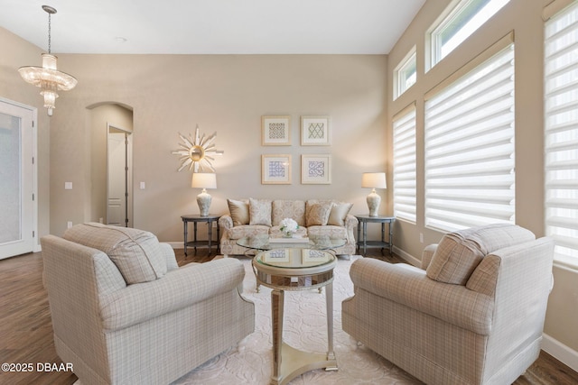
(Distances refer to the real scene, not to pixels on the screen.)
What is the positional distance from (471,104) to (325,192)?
252 cm

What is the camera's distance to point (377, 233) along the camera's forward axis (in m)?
4.52

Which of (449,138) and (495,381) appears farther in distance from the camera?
(449,138)

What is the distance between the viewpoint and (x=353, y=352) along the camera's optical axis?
166cm

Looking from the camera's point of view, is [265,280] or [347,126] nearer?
[265,280]

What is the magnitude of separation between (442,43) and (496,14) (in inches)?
39.4

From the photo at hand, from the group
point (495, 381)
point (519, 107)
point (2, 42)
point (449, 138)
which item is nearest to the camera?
point (495, 381)

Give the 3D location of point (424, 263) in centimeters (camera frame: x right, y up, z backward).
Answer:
(101, -53, -196)

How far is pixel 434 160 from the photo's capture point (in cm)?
310

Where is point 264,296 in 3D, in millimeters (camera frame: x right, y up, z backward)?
(-247, -1031, -2594)

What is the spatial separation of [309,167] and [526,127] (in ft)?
9.87

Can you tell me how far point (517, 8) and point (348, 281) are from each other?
2801mm

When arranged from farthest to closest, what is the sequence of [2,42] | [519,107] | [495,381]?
[2,42], [519,107], [495,381]

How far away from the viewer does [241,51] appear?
447cm

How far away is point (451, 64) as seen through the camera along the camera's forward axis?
9.01ft

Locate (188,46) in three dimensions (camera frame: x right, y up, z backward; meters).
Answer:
(-1.66, 2.41, -4.30)

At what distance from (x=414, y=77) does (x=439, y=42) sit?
672 millimetres

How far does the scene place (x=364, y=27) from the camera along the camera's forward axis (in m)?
3.75

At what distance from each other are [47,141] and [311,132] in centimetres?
453

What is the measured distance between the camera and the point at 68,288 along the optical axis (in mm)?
1265

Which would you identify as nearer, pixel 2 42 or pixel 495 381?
pixel 495 381

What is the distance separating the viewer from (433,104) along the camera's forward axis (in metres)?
3.10

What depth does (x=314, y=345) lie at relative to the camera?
5.81 ft
